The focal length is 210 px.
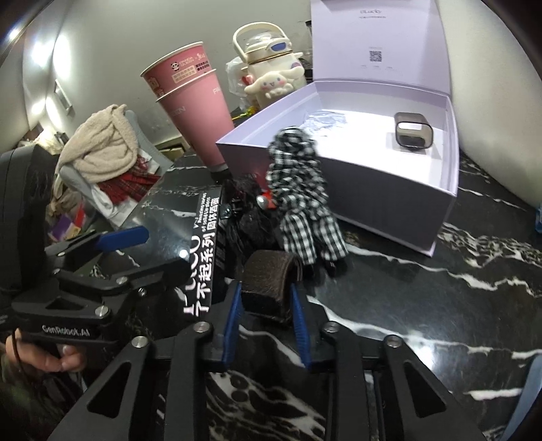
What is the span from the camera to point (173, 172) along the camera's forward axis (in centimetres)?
34.9

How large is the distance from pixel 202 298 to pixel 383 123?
0.997ft

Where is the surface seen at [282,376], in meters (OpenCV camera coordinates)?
(0.009, 0.089, 0.106)

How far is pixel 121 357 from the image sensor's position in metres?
0.054

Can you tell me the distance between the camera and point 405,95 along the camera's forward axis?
0.197 meters

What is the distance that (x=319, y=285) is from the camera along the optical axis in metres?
0.138

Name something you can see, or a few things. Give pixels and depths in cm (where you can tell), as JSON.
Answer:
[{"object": "open lilac box", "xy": [356, 170], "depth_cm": 11.8}, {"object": "brown coiled band", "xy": [268, 283]}]

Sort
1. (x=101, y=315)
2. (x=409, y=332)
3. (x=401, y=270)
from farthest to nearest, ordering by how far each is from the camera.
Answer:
(x=401, y=270)
(x=409, y=332)
(x=101, y=315)

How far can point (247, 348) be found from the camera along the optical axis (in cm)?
12.5

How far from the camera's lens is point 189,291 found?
0.139m

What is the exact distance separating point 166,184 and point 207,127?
0.488ft

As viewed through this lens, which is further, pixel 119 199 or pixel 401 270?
pixel 119 199

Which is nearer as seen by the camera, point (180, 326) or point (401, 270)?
point (401, 270)

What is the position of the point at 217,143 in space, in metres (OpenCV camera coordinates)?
(-0.054, -0.095, 0.206)

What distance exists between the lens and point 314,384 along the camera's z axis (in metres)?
0.097

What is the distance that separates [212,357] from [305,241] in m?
0.087

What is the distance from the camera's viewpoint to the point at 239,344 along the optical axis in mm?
128

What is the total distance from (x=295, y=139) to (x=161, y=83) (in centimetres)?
18.1
